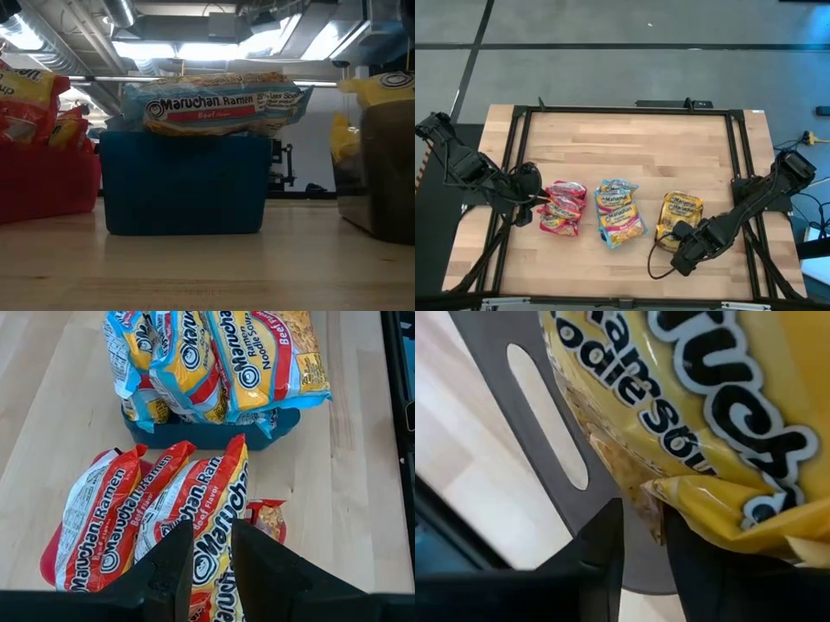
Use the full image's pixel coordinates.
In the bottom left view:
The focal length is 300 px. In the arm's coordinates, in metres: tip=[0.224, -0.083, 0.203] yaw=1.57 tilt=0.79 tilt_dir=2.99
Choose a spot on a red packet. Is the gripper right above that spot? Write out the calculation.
Red packet: pixel (207, 522)
Going straight down, the gripper lands at: (162, 582)
Offset right in the picture ≈ 0.016 m
Offset up in the picture ≈ 0.025 m
Picture right, in the arm's axes = (cos(yaw), sin(yaw)) = (cos(1.57), sin(1.57)) = (0.001, 1.000)
Picture up, in the arm's axes = (-sin(yaw), cos(yaw)) = (-1.000, 0.001)
Move = offset right × picture right + offset up × picture up = 0.016 × (0.001, 1.000) + 0.025 × (-1.000, 0.001) = (-0.025, 0.016) m
New position = tip + move = (0.224, -0.083) + (-0.025, 0.016) = (0.199, -0.067) m
Length of the move = √((-0.025)² + 0.016²) = 0.030 m
Lined up (within 0.02 m)? 0.030 ≥ 0.02, so no
